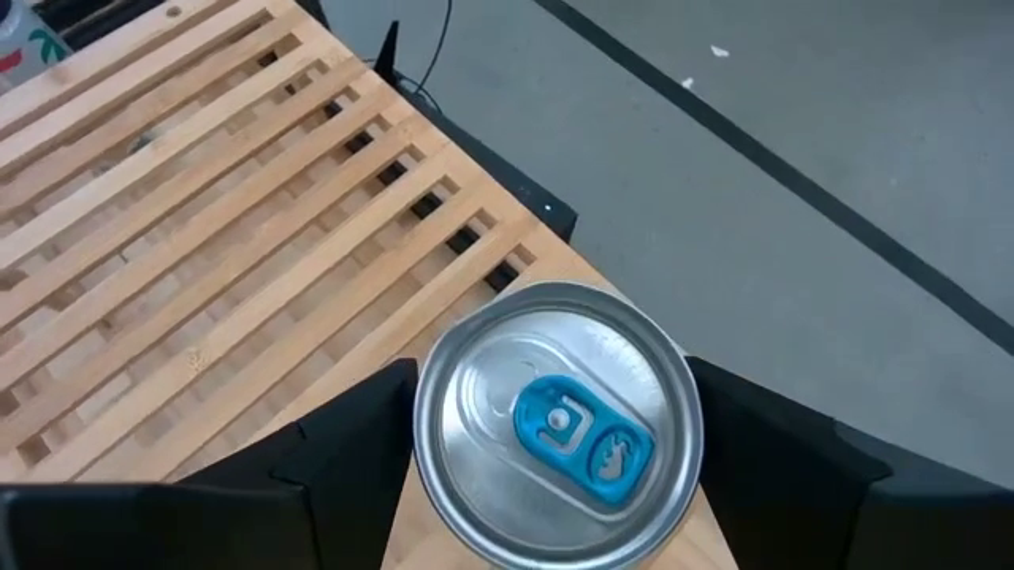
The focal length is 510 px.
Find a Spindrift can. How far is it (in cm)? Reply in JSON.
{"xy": [561, 429], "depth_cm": 8.7}
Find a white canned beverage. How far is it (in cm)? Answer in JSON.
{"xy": [34, 48], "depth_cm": 33.1}
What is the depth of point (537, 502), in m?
0.086
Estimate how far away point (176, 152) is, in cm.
26.3
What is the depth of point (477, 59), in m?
1.579
